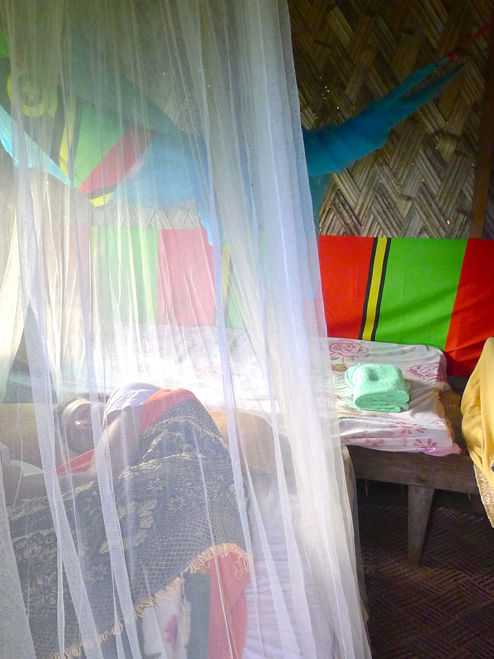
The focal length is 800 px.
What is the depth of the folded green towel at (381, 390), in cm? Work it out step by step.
Endpoints: (347, 382), (405, 382)
Real span ~ 20.8 cm
Apparent span = 405 - 347 = 58 px
Depth = focal length * real span / apparent span = 800 * 20.8 / 58 = 286.9 cm
